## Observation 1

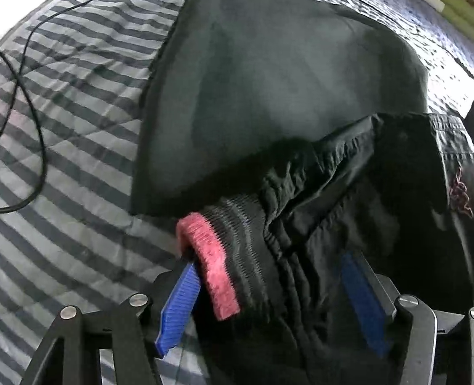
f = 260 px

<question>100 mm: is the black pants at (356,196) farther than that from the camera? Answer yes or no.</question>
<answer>yes</answer>
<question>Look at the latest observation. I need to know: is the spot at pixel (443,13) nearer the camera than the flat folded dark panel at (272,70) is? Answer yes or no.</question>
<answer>no</answer>
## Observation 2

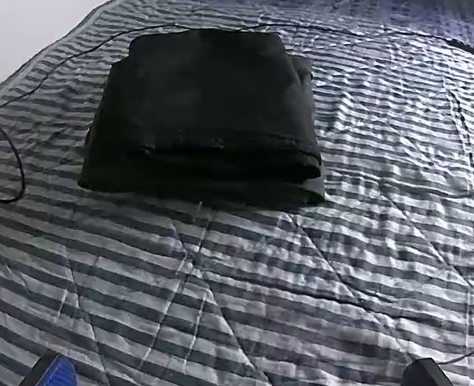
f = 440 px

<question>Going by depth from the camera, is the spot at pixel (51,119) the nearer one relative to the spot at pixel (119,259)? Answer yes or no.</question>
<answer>no</answer>
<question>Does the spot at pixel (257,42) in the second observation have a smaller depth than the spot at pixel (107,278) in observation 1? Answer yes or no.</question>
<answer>no</answer>
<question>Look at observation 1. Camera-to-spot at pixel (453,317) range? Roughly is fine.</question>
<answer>approximately 56 mm</answer>
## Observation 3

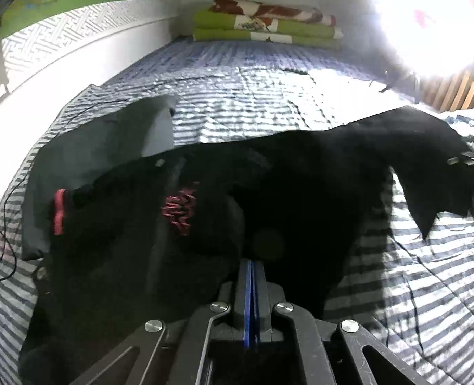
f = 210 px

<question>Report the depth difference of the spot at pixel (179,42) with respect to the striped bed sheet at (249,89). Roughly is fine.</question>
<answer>approximately 524 mm</answer>
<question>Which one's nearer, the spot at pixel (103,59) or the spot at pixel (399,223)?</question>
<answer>the spot at pixel (399,223)</answer>
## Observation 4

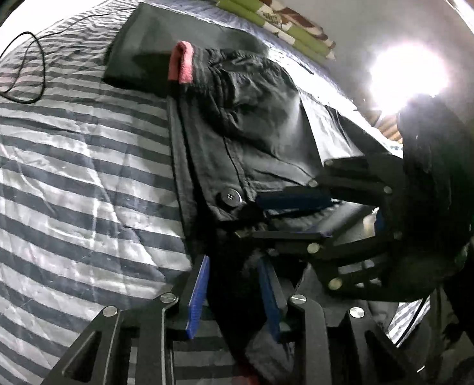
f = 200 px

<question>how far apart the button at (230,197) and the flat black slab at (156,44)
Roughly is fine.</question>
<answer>approximately 231 mm</answer>
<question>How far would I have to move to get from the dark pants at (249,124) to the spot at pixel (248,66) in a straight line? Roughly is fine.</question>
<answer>approximately 117 mm</answer>
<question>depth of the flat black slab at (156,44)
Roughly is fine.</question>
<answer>approximately 199 mm</answer>
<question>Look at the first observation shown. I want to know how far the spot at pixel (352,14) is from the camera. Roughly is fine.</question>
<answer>approximately 243 mm</answer>
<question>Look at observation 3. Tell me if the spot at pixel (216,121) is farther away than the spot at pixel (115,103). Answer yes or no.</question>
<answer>no</answer>
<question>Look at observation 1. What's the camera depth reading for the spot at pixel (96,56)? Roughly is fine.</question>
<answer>approximately 221 mm</answer>
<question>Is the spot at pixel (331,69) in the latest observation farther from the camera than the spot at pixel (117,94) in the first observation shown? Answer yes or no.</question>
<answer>yes</answer>
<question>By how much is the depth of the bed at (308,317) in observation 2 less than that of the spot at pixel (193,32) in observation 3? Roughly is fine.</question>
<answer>582 mm</answer>
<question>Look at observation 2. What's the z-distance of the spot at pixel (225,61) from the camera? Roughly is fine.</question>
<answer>approximately 531 mm</answer>
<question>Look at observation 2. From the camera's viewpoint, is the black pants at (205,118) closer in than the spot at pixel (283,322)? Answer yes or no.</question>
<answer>no</answer>
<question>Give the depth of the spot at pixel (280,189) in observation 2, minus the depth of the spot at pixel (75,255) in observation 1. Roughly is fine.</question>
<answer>277 mm</answer>
